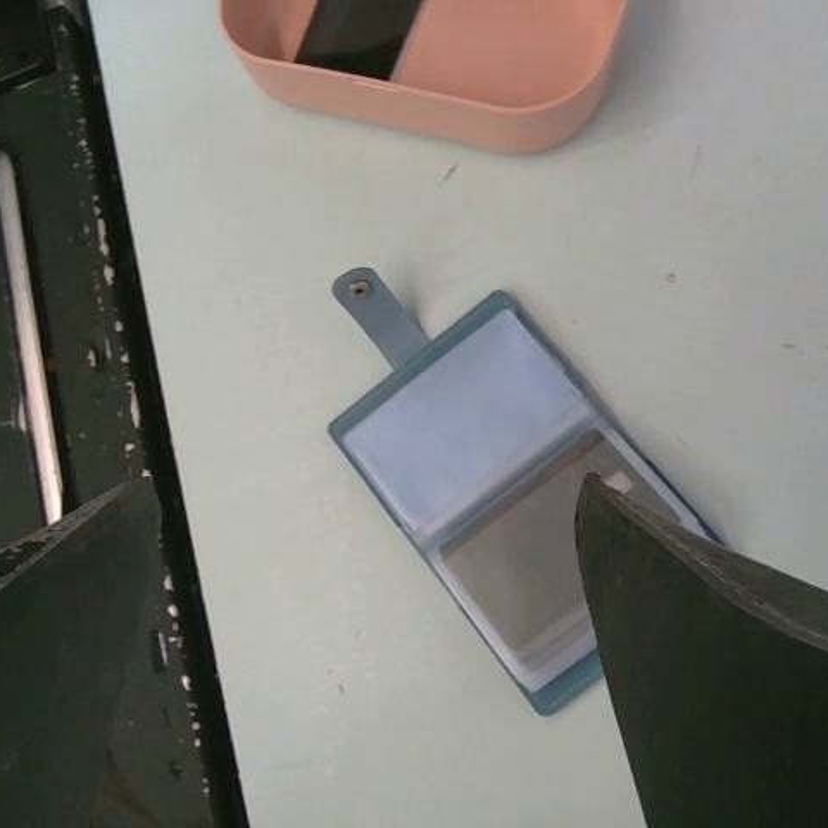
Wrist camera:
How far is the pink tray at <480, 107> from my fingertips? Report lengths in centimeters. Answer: 23.4cm in a straight line.
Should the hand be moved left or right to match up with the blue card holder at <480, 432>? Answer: Looks like right.
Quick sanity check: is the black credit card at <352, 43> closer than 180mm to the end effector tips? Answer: No
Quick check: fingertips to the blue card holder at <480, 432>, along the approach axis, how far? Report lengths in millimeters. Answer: Around 118mm to go.
